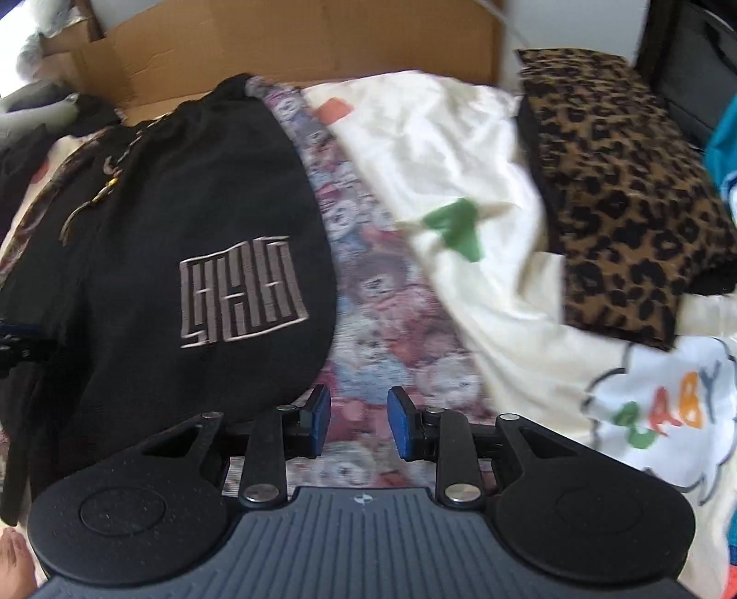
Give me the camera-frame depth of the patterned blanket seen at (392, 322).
Approximately 20.4 cm.
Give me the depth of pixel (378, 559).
Approximately 4.1 cm.
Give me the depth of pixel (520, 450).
Approximately 6.9 cm.
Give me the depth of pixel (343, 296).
Approximately 21.7 cm.
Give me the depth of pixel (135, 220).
Approximately 27.5 cm.
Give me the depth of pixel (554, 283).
Approximately 21.5 cm.
